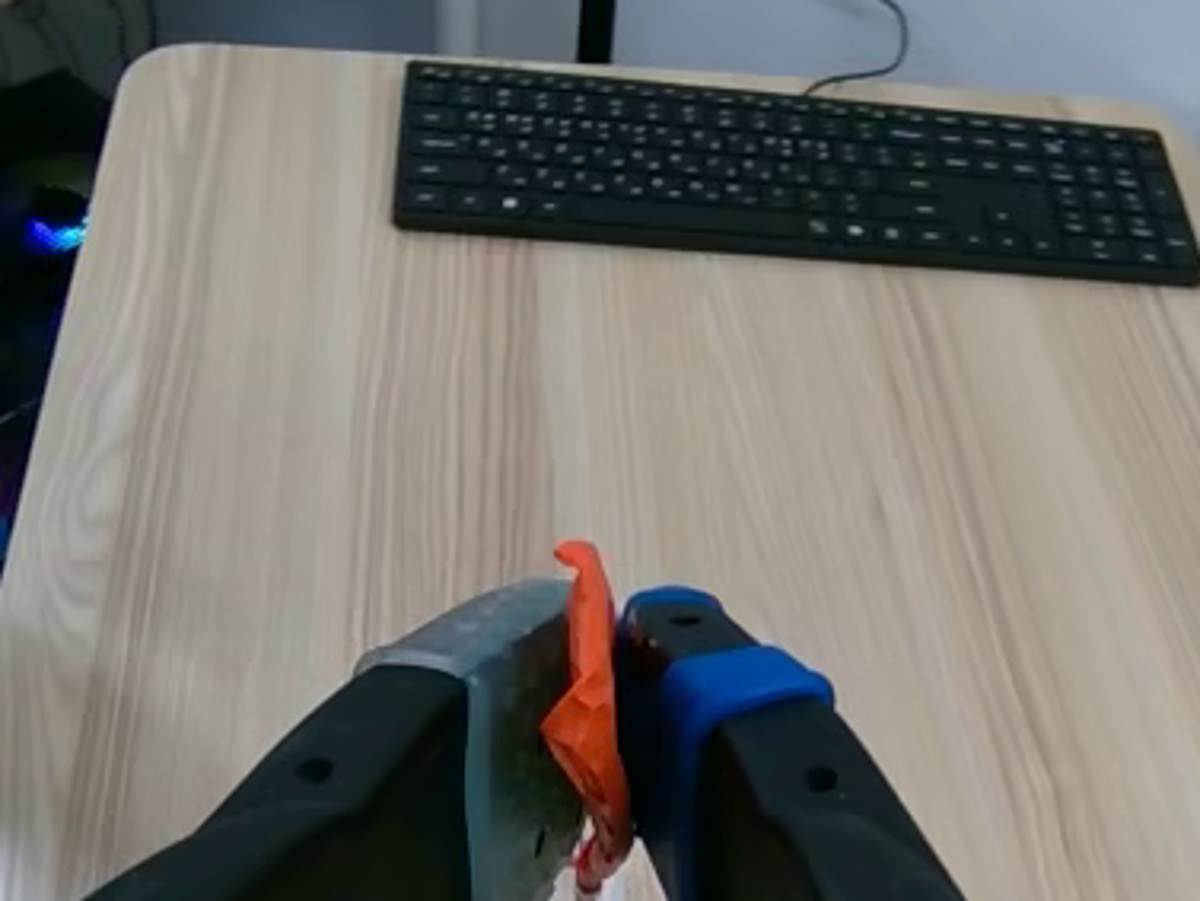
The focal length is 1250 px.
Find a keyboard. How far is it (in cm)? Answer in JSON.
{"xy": [504, 151], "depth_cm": 61.6}
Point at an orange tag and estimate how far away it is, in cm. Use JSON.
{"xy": [584, 737], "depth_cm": 11.3}
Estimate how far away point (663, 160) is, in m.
0.628
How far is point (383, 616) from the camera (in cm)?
46.9
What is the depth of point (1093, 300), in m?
0.638
